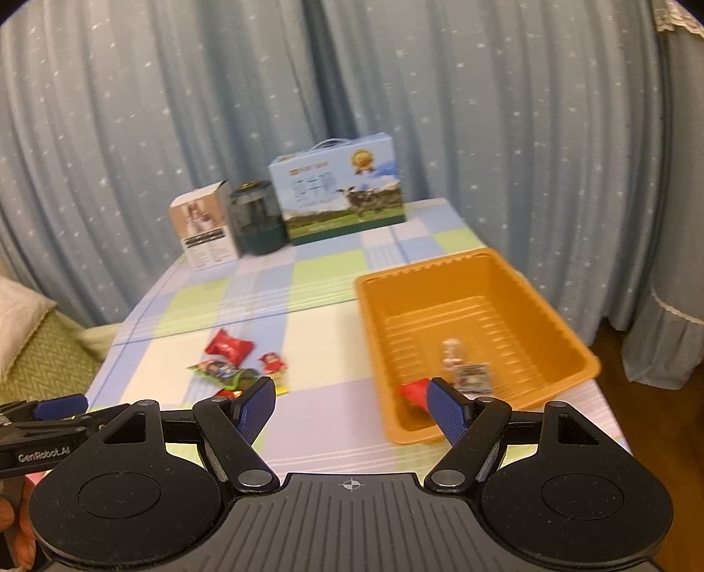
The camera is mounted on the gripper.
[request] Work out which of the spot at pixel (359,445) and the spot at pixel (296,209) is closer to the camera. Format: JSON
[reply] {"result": "spot at pixel (359,445)"}
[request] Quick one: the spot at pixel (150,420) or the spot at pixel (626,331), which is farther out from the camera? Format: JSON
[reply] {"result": "spot at pixel (626,331)"}
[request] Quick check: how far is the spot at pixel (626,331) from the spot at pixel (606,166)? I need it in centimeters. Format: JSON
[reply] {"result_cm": 82.8}
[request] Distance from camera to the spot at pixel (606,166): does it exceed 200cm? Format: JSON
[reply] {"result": false}
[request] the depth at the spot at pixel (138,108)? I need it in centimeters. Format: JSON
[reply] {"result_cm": 69.8}
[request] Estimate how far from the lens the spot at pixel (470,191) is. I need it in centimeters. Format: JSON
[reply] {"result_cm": 90.1}
